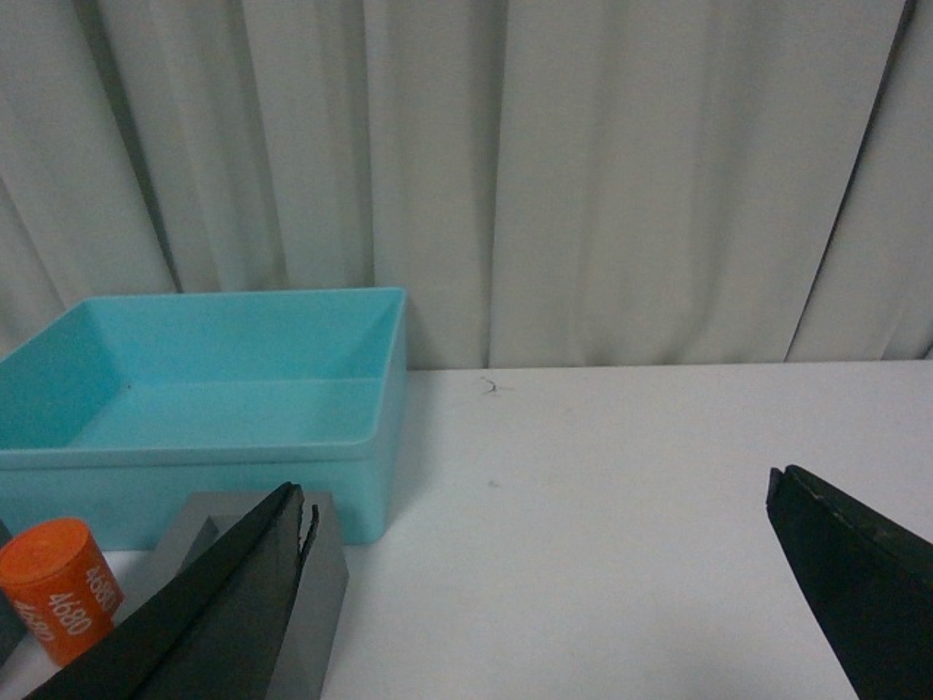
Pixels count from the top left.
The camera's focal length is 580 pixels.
If arms enter from the left and right edges of the photo and the nearer arm always does the grasp, should the left arm take the turquoise bin located at (x=206, y=467)?
=> Yes.
If the camera image is displayed rotated a half-turn, which side, right or left, would the square-recess gray cube located at (x=330, y=576) be on relative to the orange cylinder located at (x=59, y=591)?
=> Left.
To find the orange cylinder located at (x=59, y=591) in the image after spotting the square-recess gray cube located at (x=330, y=576), should I look left or right?
=> Left.
